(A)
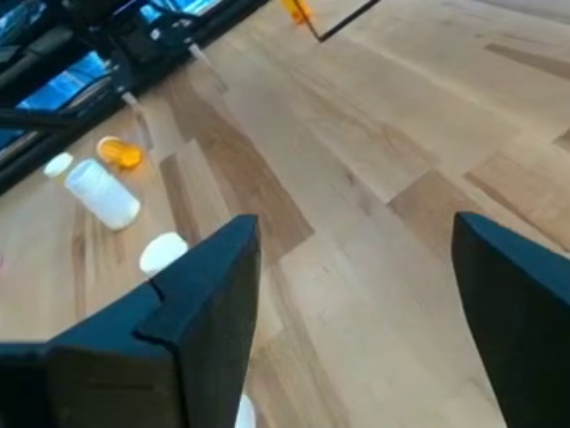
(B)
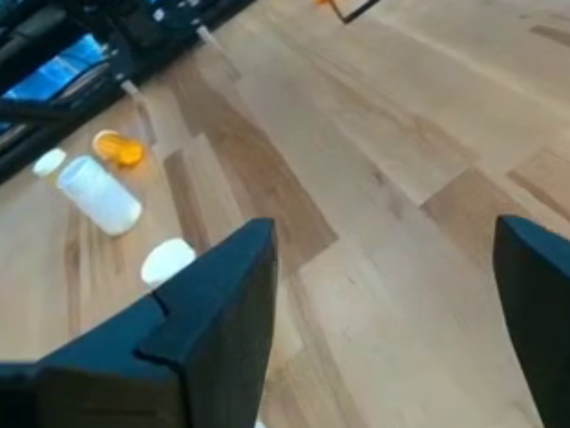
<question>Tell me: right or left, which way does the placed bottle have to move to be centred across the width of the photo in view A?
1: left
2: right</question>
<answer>2: right</answer>
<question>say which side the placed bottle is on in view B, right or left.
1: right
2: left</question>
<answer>2: left</answer>
